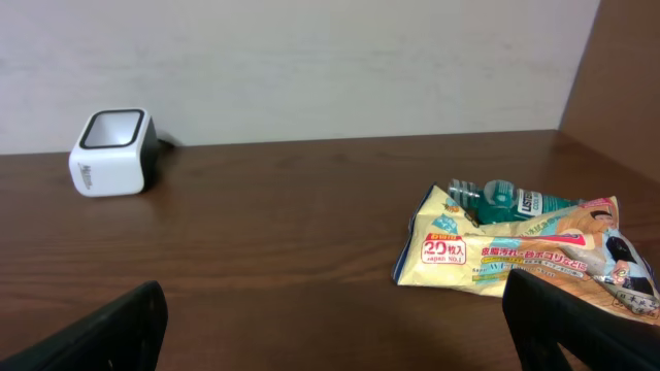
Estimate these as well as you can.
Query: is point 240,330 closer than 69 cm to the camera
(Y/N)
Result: Y
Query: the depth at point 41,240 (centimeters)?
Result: Around 37.0 cm
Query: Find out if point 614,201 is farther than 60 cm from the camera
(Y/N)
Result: N
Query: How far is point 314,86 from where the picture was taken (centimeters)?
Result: Around 56.6 cm
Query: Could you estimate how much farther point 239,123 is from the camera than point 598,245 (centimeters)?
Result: Around 31.2 cm
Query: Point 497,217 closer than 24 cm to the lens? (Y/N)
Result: N
